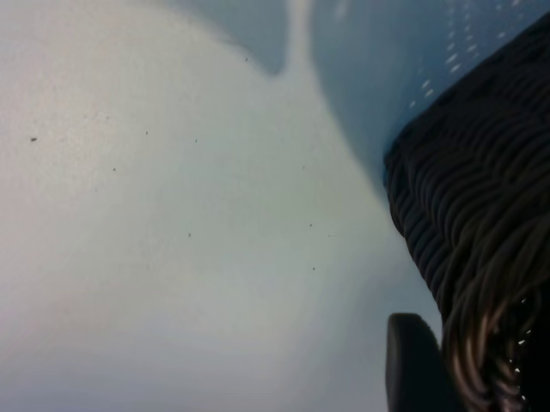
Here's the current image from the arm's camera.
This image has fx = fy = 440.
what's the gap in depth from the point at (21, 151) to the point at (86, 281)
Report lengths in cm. 3.1 cm
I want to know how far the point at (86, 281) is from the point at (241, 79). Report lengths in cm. 9.1 cm
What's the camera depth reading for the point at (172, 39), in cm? 12.7 cm
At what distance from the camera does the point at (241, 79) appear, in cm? 13.8 cm
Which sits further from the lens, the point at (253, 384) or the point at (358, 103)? the point at (253, 384)
